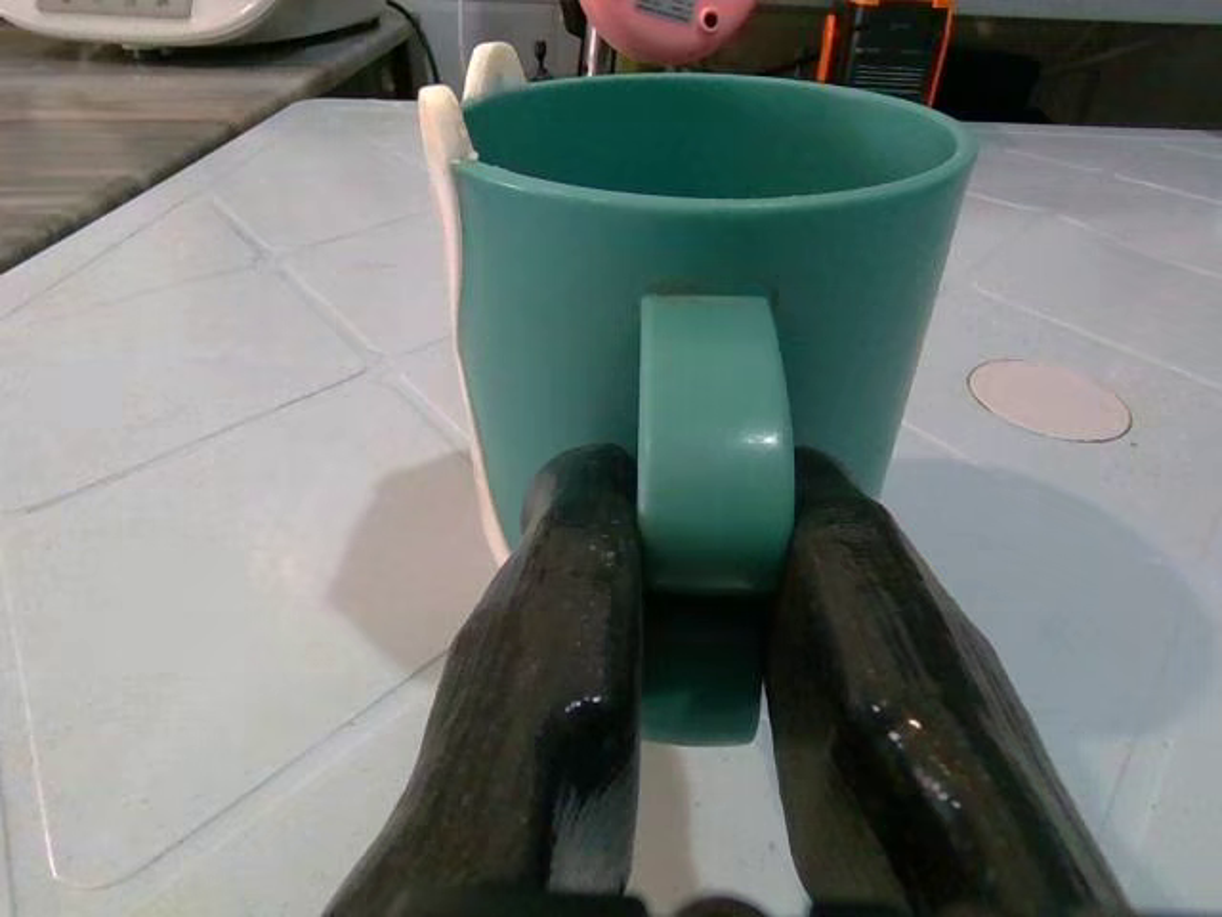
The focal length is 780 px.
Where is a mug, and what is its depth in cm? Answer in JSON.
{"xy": [697, 258], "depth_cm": 8.7}
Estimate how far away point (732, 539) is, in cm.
7.2
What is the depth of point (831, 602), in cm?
6.4
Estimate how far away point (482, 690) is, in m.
0.060
